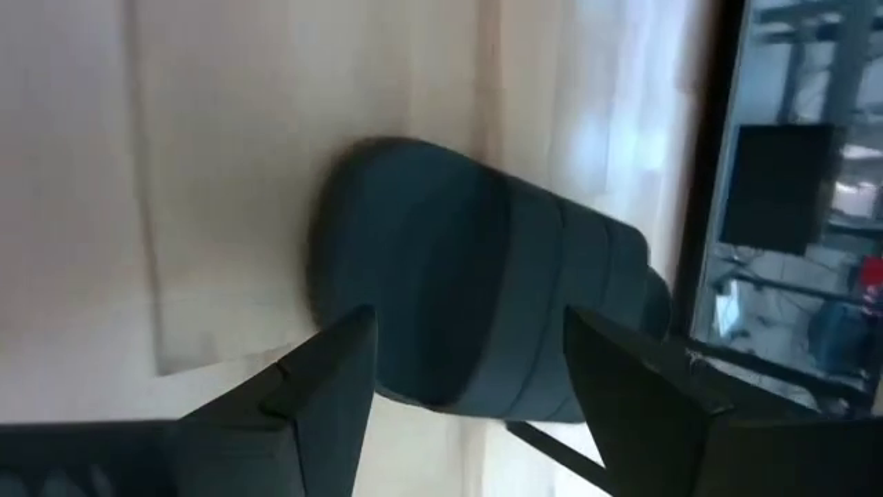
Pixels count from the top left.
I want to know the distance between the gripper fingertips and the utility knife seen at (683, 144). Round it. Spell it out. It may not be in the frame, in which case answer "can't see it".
can't see it
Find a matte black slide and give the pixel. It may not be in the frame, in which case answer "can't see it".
(476, 311)
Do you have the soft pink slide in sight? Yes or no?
no
